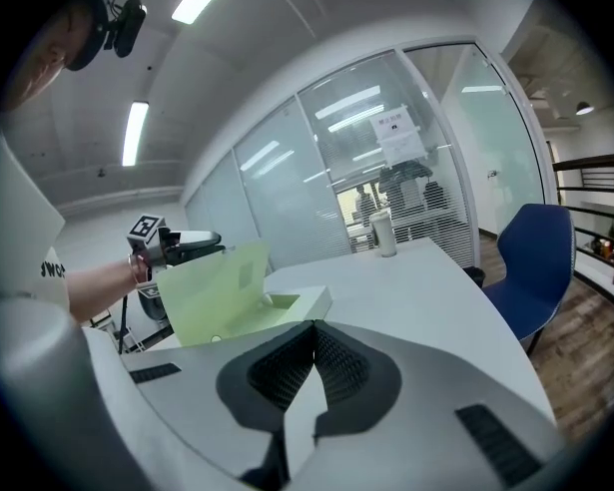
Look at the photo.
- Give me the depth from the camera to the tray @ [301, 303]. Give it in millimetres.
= 352
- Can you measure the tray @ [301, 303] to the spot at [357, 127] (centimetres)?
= 140.3
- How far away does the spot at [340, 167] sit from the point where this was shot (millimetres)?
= 1213
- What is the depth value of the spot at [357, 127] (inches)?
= 41.0
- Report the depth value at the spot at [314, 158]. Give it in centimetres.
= 129.0
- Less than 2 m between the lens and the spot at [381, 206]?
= yep
